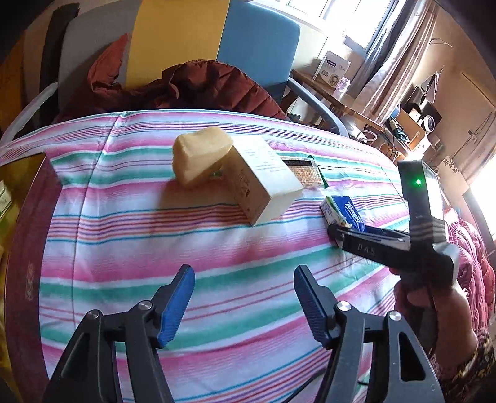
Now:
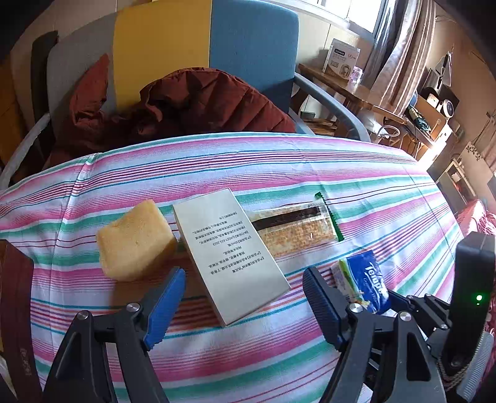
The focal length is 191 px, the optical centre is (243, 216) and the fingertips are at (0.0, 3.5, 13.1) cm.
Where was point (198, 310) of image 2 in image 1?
[234, 212]
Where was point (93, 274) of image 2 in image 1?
[140, 186]
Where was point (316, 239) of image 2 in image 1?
[309, 182]
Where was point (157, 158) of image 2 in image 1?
[190, 119]
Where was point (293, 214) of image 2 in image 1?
[295, 162]
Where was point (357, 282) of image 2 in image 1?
[341, 211]
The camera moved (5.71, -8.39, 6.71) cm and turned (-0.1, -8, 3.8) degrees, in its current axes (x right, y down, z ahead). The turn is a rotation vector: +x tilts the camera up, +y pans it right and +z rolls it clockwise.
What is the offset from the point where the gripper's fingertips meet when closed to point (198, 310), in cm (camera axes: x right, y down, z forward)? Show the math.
In image 1: (234, 212)
Lens distortion: too large to triangulate
Depth ≈ 14.3 cm
Right of the camera ≈ -3.8 cm
Down from the camera ≈ 7.9 cm
From the fingertips = (right, down, depth) - fingertips = (-3.8, 7.9, 14.3) - (0.0, 3.5, 13.1) = (-3.8, 4.4, 1.2) cm
Between the fingers? no
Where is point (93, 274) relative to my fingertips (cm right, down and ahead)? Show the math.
In image 1: (140, 186)
Lens distortion: too large to triangulate
Depth ≈ 13.8 cm
Right of the camera ≈ -14.8 cm
Down from the camera ≈ 5.8 cm
From the fingertips = (right, down, depth) - fingertips = (-14.8, 5.8, 13.8) - (0.0, 3.5, 13.1) = (-14.8, 2.3, 0.7) cm
Between the fingers? no
